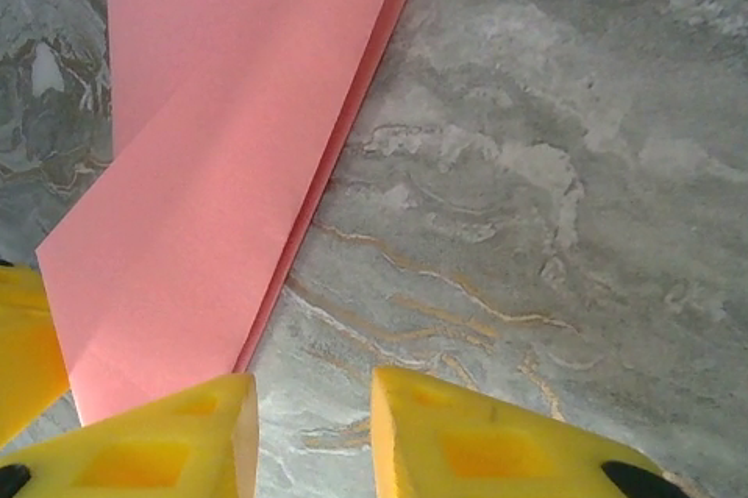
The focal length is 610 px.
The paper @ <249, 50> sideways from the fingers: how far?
Left 1.4 cm
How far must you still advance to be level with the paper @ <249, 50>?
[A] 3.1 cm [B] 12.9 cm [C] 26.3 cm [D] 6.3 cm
D
